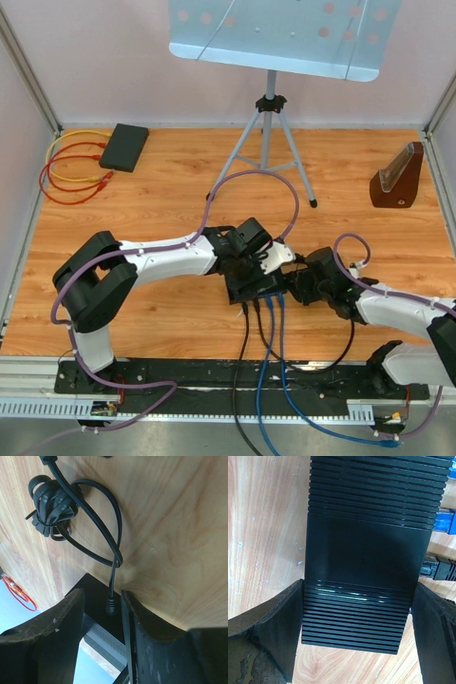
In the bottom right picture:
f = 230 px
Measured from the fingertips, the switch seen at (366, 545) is 4 centimeters away.
